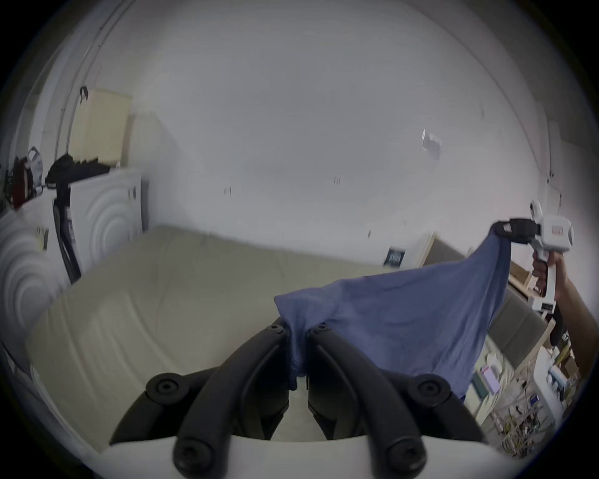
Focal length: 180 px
Question: Estimate depth: the spot at (x=170, y=117). Tell me briefly.
Answer: Looks like 30.3 inches.

Question: From the camera, how far is the spot at (x=262, y=173)? Tell me briefly.
Answer: Around 39.0 inches.

Question: What's the spatial distance between the spot at (x=262, y=173) and the spot at (x=381, y=233)? Tell me briefly.
Answer: My estimate is 35.8 inches.

Question: Is the spot at (x=181, y=299) less than 40 inches out from the lens?
Answer: Yes

Question: what's the gap in depth from the spot at (x=251, y=283) to the spot at (x=381, y=233)
Tell me briefly.
Answer: The spot at (x=381, y=233) is farther by 20.5 inches.

